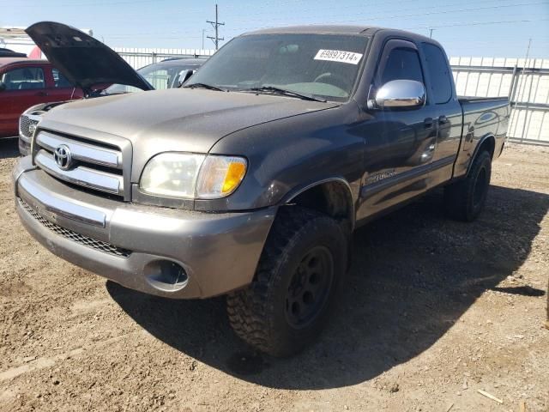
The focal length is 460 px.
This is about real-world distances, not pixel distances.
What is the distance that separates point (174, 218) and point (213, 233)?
188 mm

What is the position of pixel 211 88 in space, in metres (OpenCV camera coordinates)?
(-0.47, -0.87, 3.44)

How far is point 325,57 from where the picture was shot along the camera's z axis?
3.25 m

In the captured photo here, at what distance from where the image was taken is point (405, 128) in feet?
11.1

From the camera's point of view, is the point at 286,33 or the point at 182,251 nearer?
the point at 182,251

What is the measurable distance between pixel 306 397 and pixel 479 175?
12.6ft

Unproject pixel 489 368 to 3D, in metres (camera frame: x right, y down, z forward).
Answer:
(1.25, 0.94, 2.70)

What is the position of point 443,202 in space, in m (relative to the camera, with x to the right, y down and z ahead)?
(1.92, -0.03, 5.31)

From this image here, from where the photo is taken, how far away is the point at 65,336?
108 inches

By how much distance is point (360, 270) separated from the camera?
12.8 feet

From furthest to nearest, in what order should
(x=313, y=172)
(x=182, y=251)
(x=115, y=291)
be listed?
(x=115, y=291), (x=313, y=172), (x=182, y=251)

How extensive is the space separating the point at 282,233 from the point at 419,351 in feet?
3.92

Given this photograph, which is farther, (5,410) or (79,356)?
(79,356)

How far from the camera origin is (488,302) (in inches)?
137

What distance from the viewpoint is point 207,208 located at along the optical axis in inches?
82.6

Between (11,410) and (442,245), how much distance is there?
382cm

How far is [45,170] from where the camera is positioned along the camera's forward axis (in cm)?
268

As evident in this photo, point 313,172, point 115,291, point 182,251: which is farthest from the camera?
point 115,291

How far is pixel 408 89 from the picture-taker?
9.88 ft

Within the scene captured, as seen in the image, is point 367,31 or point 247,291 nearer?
point 247,291

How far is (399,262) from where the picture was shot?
4137 millimetres

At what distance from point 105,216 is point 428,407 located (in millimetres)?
1857

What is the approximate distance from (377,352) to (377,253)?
63.2 inches
